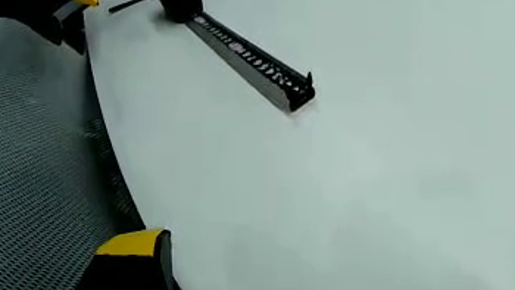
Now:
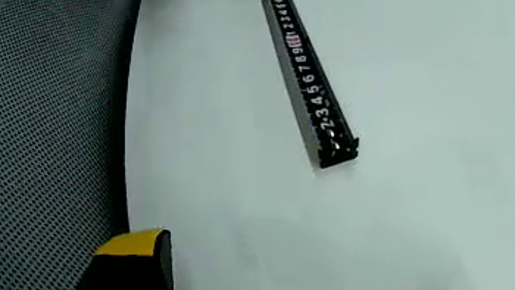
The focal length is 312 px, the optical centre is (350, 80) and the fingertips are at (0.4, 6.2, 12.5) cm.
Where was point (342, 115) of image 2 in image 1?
[309, 82]
